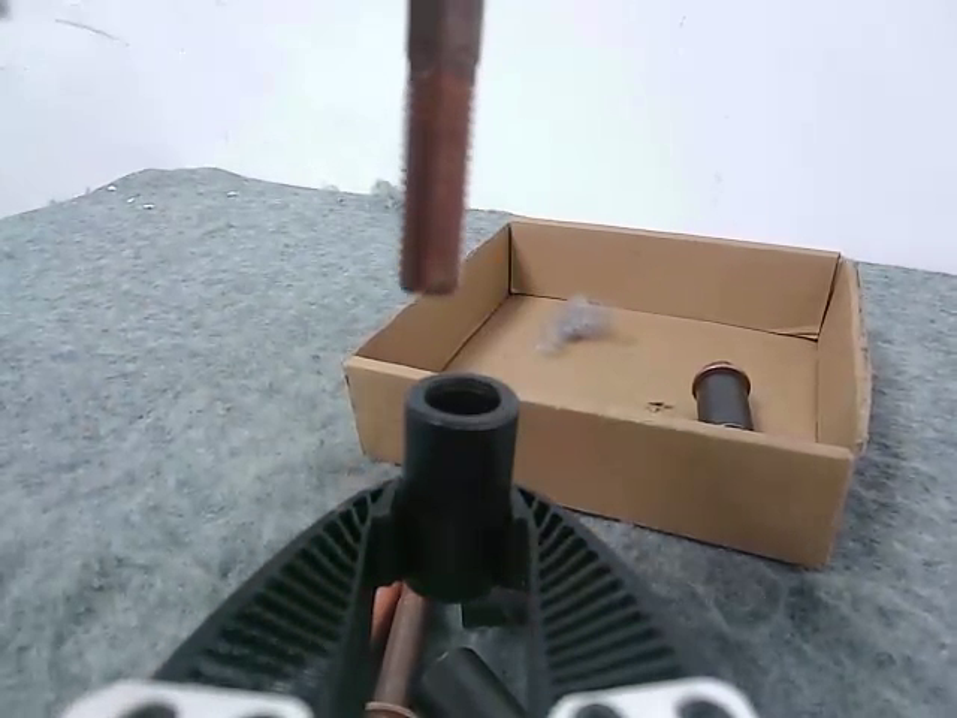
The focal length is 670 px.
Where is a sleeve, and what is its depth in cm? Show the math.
Location: (459, 471)
Endpoints: (446, 602), (462, 373)
Apparent size = √((462 − 446)² + (602 − 373)²) = 230 px
Real size ≈ 3.9 cm
Depth = focal length × real size ÷ apparent size = 670 × 3.9 ÷ 230 = 11.4 cm
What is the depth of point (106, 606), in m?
0.190
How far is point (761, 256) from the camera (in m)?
0.298
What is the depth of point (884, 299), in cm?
33.4
